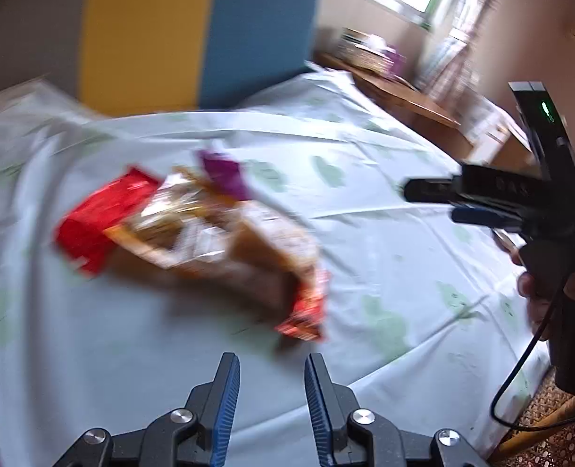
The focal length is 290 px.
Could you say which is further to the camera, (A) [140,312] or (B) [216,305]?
(B) [216,305]

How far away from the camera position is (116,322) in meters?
0.165

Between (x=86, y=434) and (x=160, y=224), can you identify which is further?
(x=160, y=224)

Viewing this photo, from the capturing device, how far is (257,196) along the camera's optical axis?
30.1 centimetres

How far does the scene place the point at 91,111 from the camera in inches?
25.13

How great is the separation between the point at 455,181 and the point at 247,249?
0.150 m

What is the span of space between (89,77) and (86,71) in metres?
0.022

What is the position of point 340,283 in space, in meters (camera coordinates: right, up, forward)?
(0.048, -0.044, 0.255)

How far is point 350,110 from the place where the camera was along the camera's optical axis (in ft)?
2.436

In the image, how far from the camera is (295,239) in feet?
0.750

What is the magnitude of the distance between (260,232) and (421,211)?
30.2cm

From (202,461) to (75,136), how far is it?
37.9cm

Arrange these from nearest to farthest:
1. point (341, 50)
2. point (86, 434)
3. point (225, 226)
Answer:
point (86, 434) < point (225, 226) < point (341, 50)

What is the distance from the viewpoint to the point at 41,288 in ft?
0.520

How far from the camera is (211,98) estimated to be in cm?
85.6

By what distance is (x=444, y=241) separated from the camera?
1.224 feet

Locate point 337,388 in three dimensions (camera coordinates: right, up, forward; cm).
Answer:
(1.7, -5.1, 8.6)

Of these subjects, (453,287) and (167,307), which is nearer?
(167,307)

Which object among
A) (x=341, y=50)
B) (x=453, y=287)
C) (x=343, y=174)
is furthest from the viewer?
(x=341, y=50)

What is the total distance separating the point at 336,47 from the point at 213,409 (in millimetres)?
1471

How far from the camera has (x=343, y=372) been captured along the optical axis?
0.192m

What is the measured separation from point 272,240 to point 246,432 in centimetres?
13.2

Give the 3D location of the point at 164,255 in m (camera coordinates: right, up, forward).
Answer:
(-0.090, -0.014, 0.200)
